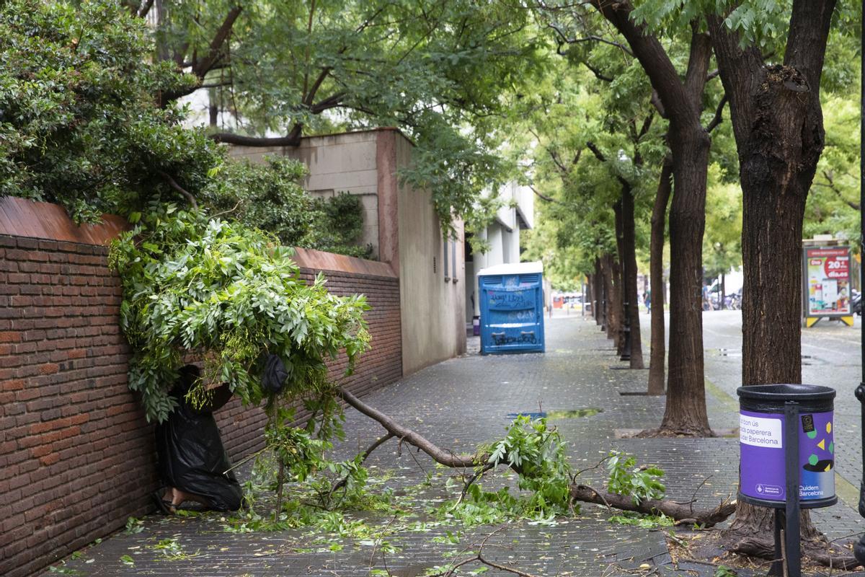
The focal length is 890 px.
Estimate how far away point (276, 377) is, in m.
6.992
